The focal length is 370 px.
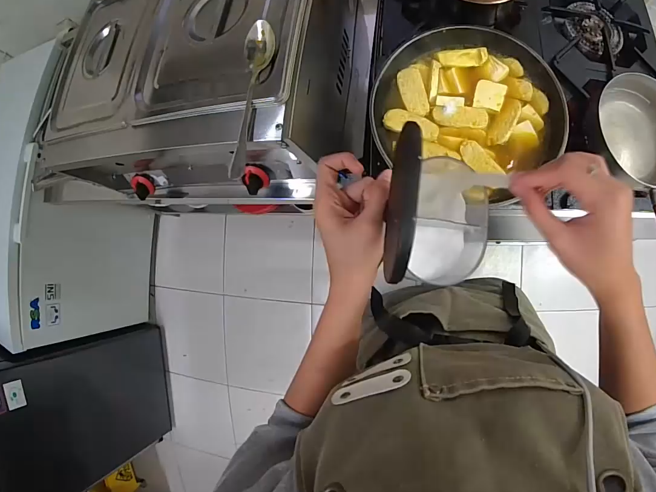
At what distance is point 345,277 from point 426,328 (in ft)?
0.540

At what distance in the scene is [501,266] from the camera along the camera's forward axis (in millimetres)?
1284

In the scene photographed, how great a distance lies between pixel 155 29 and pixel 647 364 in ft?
2.505

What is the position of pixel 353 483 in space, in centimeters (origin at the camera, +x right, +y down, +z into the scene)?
(0.6, 13.3, 17.8)

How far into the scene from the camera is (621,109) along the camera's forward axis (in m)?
0.465

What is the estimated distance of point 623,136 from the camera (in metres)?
0.469

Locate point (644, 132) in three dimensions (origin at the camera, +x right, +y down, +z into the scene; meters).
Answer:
(0.547, -0.205, 0.453)

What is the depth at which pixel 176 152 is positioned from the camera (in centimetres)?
67.4

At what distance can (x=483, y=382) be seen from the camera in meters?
0.230

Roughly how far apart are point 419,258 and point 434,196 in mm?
68

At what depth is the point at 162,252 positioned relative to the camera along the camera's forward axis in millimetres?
1629

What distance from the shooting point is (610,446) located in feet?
0.544

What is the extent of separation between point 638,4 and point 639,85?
286mm

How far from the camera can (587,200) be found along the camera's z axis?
0.200 metres

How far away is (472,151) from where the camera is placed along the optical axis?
48.9 cm

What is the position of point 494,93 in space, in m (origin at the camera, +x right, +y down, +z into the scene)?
(0.243, -0.236, 0.488)
